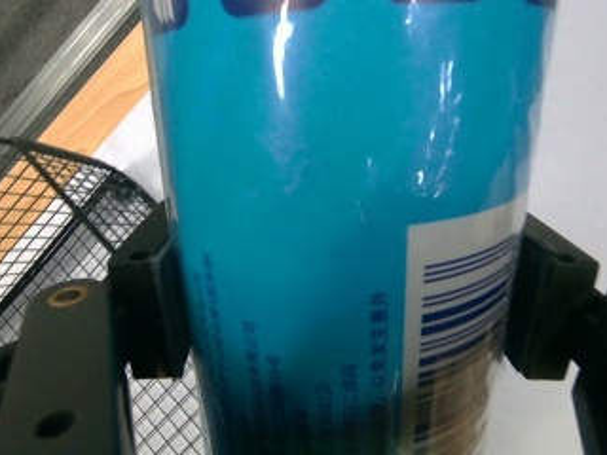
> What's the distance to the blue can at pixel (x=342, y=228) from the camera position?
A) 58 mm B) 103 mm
A
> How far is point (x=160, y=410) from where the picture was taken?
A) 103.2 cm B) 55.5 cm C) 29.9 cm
C
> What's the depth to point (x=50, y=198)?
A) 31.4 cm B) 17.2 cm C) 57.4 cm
A
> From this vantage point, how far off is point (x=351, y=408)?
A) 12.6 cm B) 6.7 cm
B
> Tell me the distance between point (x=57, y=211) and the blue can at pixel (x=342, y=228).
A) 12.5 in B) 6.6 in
A
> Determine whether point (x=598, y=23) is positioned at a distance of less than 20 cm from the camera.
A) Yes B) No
B
